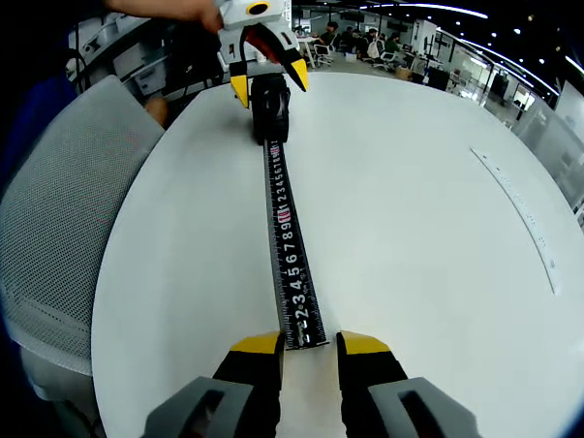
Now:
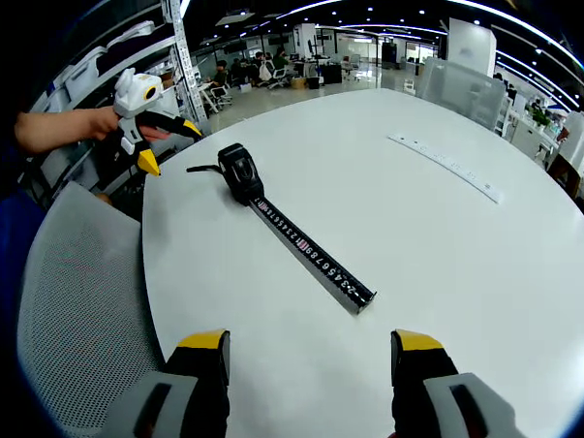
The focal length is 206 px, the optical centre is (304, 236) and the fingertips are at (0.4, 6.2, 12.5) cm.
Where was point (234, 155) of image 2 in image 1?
[269, 83]
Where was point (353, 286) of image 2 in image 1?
[308, 310]
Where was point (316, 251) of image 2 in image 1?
[292, 231]
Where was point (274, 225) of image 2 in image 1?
[270, 176]
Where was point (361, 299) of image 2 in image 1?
[305, 337]
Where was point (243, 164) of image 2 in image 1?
[269, 93]
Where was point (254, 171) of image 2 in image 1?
[283, 107]
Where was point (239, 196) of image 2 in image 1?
[257, 130]
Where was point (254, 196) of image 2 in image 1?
[273, 136]
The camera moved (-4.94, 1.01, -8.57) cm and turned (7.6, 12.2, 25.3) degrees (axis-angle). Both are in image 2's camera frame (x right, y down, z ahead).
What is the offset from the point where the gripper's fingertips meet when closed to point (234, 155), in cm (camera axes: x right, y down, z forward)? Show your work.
Match in image 1: (269, 83)
Lens distortion: too large to triangulate
Depth ≈ 27.7 cm
Right of the camera ≈ -10.3 cm
Down from the camera ≈ -12.1 cm
From the fingertips = (right, down, depth) - fingertips = (-10.3, -12.1, 27.7) - (0.4, 6.2, 12.5) = (-10.7, -18.3, 15.2) cm
Is that point where the fingertips would close? no
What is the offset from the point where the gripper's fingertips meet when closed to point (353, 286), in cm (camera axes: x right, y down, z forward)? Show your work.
Match in image 1: (308, 310)
Lens distortion: small
Corrected for the turn = (308, 310) rotated by (-7.6, -12.2, -25.3) degrees = (304, 342)
Parallax in y = 342 - 286 = 56 px
Pixels from centre = 342 - 236 = 106 px
Depth = (focal length × move down - pixels from centre × move ahead) / parallax = (206 × 1.01 - 106 × (-8.57)) / 56 = (208.06 - (-908.42)) / 56 = 1116.48 / 56 = 19.9 cm
Right of the camera ≈ 5.1 cm
Down from the camera ≈ 5.0 cm
From the fingertips = (right, down, depth) - fingertips = (5.1, 5.0, 19.9) - (0.4, 6.2, 12.5) = (4.7, -1.2, 7.4) cm
Is that point where the fingertips would close? no
